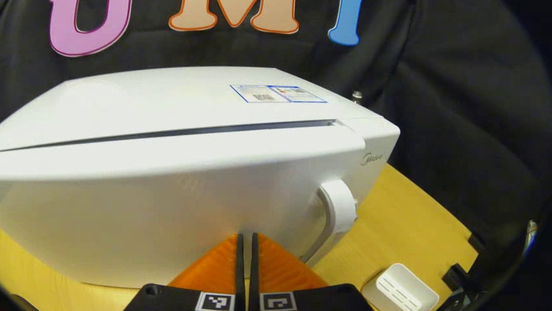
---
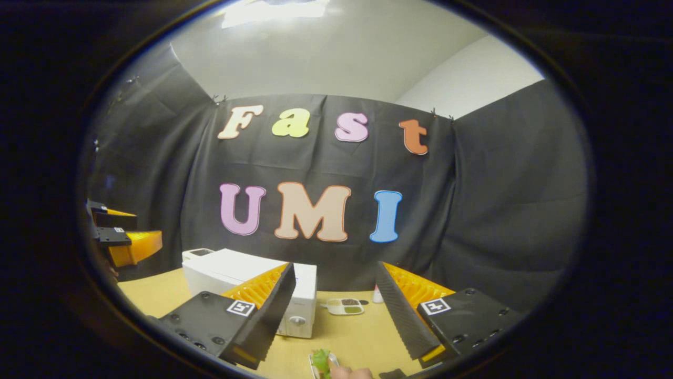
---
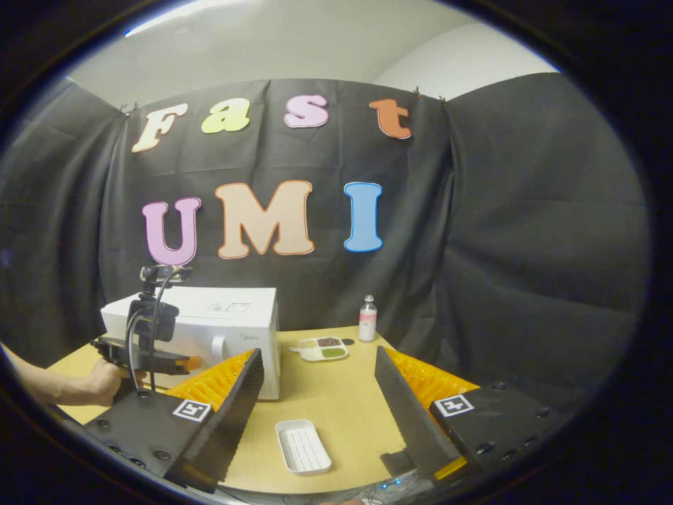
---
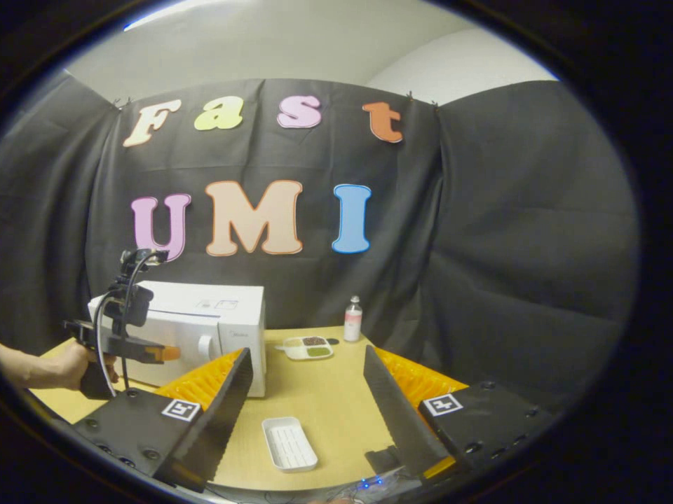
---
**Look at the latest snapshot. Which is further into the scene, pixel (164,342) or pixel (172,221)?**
Pixel (172,221) lies farther out.

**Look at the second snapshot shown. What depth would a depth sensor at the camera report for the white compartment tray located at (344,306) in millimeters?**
The white compartment tray located at (344,306) sits about 616 mm away.

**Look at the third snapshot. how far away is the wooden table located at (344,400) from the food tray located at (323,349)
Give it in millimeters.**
That's roughly 265 mm.

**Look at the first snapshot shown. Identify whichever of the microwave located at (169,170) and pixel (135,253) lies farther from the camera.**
The more distant is pixel (135,253).

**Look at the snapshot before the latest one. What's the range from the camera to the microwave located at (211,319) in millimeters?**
The microwave located at (211,319) sits about 384 mm away.

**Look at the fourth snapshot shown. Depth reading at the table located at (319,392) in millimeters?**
Looks like 483 mm.

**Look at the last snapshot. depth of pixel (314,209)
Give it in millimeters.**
Maybe 867 mm.

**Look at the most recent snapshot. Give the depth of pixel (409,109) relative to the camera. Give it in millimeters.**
897 mm from the camera.

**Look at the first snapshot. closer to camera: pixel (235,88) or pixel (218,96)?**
I'd say pixel (218,96).

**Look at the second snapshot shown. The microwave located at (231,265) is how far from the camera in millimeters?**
Close to 460 mm.

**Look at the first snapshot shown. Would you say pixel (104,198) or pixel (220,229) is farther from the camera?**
That's pixel (220,229).

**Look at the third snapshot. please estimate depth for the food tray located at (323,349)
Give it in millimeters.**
About 701 mm.

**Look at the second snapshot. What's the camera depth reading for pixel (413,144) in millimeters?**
The depth is 917 mm.

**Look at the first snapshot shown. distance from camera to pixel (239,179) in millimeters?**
Pixel (239,179) sits about 107 mm away.

